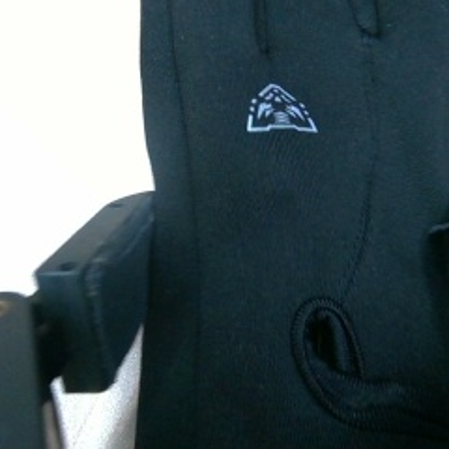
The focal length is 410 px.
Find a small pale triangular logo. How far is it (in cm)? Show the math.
Location: (281, 109)
Endpoints: (249, 108), (305, 108)
Size in pixels = 305 − 249 = 56 px
Physical size ≈ 1.4 cm
Depth = focal length × physical size ÷ size in pixels = 410 × 1.4 ÷ 56 = 10.2 cm
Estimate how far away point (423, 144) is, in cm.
10.1
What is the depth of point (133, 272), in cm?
7.9
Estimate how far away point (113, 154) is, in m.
0.113
